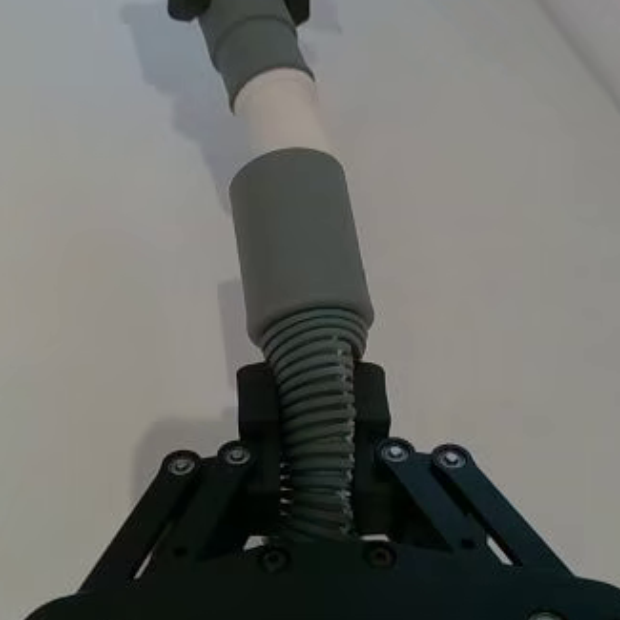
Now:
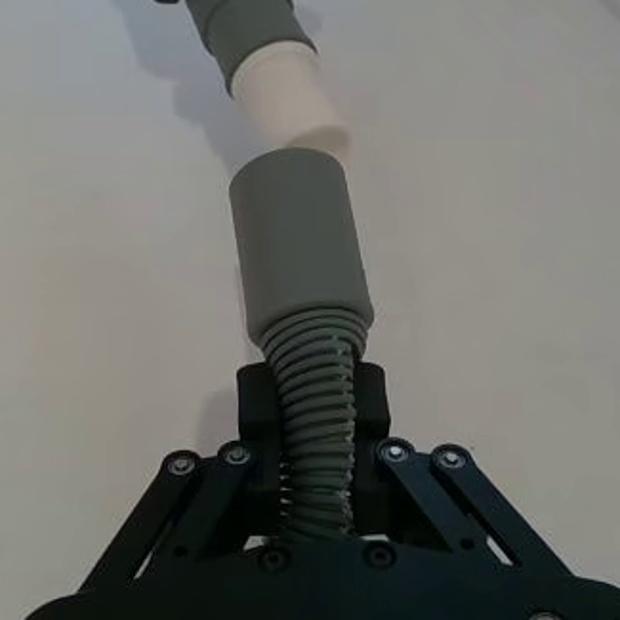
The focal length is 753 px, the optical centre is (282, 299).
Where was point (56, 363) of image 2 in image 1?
[66, 346]
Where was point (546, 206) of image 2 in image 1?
[524, 253]
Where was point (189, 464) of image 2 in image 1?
on the gripper
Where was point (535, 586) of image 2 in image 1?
on the gripper
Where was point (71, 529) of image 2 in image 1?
[71, 495]
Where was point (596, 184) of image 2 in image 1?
[571, 237]
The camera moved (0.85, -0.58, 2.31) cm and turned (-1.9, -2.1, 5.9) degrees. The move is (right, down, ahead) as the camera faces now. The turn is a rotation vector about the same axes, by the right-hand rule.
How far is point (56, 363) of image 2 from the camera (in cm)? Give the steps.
Same point in image 1: (66, 346)
Lens distortion: small
Without the rotation = (66, 346) rotated by (1.9, 2.1, -5.9) degrees = (101, 341)
Parallax in x = 101 - 56 = 45 px
Pixels from centre = 101 - 282 = -181 px
Depth = (focal length * move right - pixels from centre * move ahead) / parallax = (753 * 0.85 - (-181) * 2.31) / 45 = (640.05 - (-418.11)) / 45 = 1058.16 / 45 = 23.5 cm
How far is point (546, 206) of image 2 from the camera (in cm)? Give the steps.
Same point in image 1: (524, 253)
Lens distortion: small
Without the rotation = (524, 253) rotated by (1.9, 2.1, -5.9) degrees = (548, 201)
Parallax in y = 201 - 206 = -5 px, too small to triangulate
Estimated depth ~ 35.8 cm
